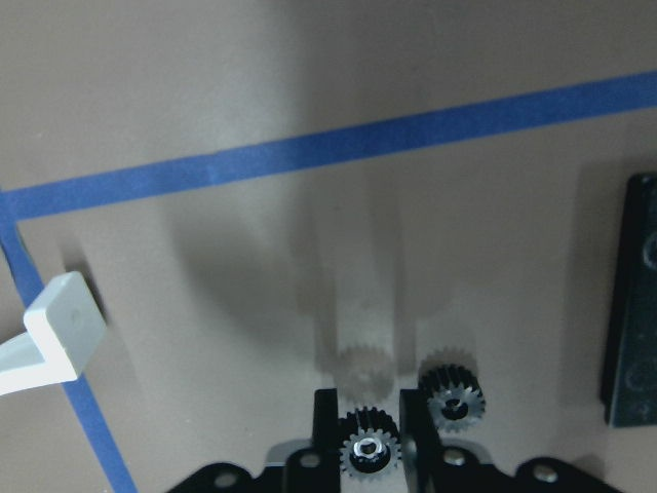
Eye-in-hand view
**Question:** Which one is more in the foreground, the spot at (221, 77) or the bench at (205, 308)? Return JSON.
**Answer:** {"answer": "spot at (221, 77)"}

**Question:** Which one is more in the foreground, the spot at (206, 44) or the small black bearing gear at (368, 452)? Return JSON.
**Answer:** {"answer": "spot at (206, 44)"}

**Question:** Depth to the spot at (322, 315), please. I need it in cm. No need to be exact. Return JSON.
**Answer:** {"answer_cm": 16}

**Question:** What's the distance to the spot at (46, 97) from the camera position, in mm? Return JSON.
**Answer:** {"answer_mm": 134}

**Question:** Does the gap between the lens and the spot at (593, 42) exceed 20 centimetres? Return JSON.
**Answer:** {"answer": false}

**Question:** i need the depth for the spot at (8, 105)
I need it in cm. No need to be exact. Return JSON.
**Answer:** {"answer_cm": 14}

